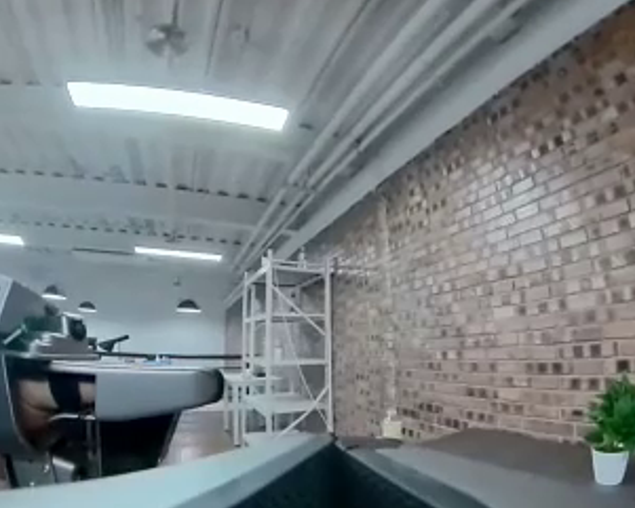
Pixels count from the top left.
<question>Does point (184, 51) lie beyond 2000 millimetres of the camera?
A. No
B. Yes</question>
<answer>A</answer>
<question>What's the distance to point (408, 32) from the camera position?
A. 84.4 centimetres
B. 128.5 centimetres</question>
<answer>B</answer>
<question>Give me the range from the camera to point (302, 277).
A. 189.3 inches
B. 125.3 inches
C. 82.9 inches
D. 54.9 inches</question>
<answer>B</answer>
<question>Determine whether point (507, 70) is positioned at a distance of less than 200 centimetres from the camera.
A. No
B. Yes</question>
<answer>B</answer>
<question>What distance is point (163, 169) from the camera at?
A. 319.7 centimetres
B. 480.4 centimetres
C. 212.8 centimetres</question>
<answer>A</answer>
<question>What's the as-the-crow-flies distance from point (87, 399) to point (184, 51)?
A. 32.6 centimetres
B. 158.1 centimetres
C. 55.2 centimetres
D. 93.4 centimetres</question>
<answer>B</answer>
